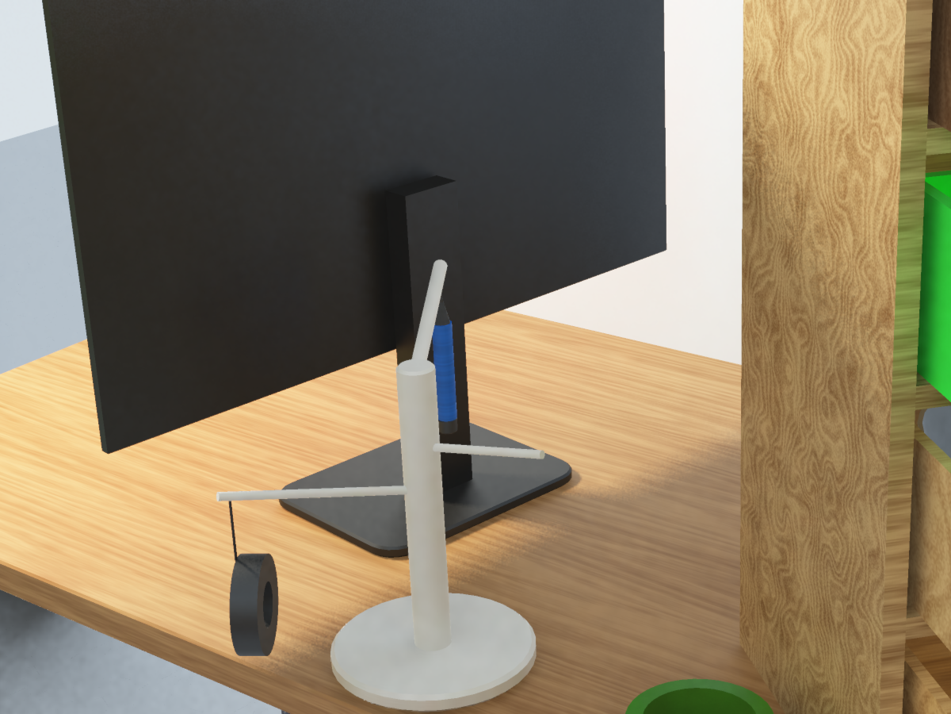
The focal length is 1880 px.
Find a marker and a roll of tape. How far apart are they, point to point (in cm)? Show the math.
Marker: at (444, 371), depth ≈ 144.7 cm
Roll of tape: at (253, 604), depth ≈ 126.7 cm
Offset across the image ≈ 20.0 cm
Depth offset = 144.7 - 126.7 = 18.0 cm
Distance = √(offset across the image² + depth offset²) = √(20.0² + 18.0²) = 26.9 cm
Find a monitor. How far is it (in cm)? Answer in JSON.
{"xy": [341, 201], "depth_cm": 149.8}
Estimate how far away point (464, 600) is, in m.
1.435
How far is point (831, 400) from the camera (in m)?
1.132
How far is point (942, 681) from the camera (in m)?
1.291
